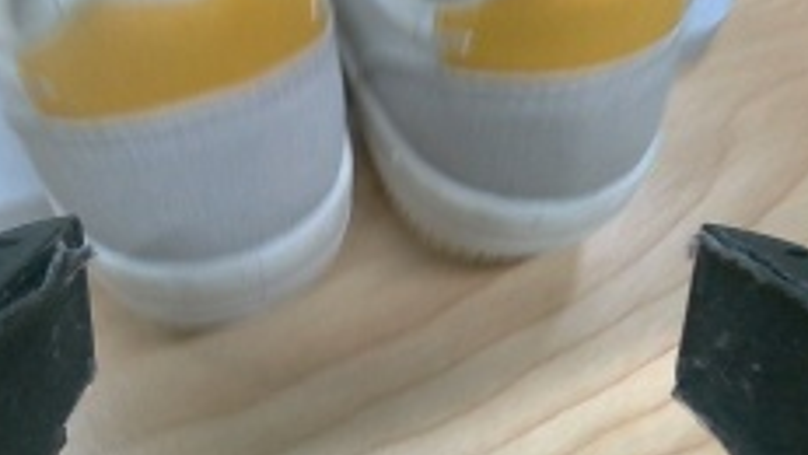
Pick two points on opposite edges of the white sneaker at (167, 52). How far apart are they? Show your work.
Actual size: about 5.3 cm
Opposite edges: (4, 80), (328, 26)
Size in pixels = sqrt((328 - 4)^2 + (80 - 26)^2) = 328 px
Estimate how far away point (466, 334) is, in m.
0.170
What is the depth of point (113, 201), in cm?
12.7
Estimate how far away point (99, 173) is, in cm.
12.3
